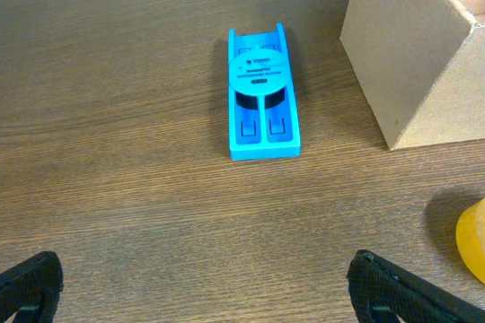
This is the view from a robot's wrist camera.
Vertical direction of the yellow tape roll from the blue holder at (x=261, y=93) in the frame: down
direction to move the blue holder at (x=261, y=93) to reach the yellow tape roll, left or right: right
